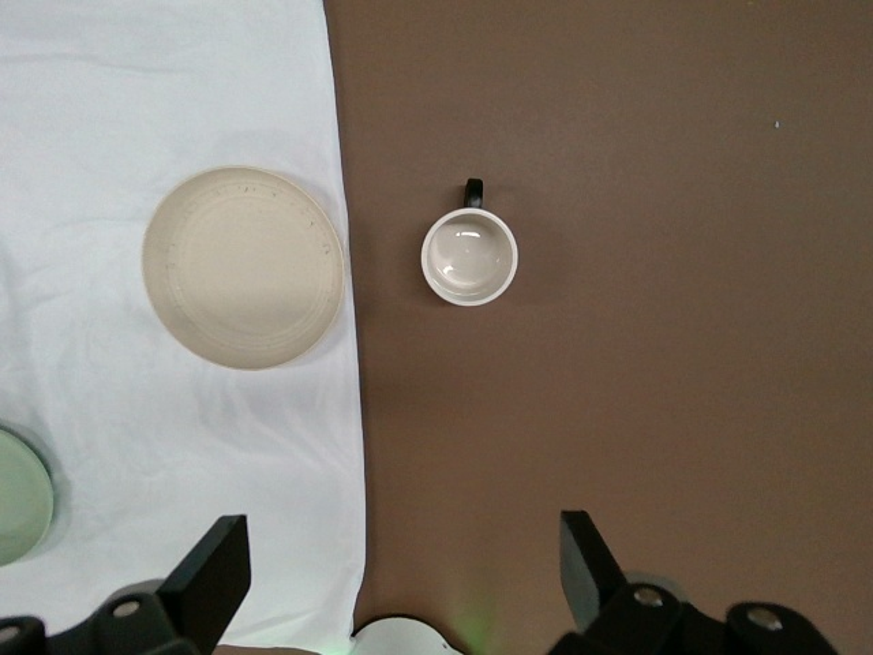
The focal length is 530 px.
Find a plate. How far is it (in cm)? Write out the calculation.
Position in the image: (240, 251)
Edge pixels: (143, 268), (343, 268)
Size in the image = 343 - 143 = 200 px
Physical size ~ 22.7 cm
Distance from the camera = focal length * physical size / size in the image = 530 * 22.7 / 200 = 60.2 cm
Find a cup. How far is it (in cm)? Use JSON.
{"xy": [468, 251], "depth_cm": 59.3}
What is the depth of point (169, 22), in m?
0.556
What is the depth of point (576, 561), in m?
0.129
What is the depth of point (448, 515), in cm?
66.9
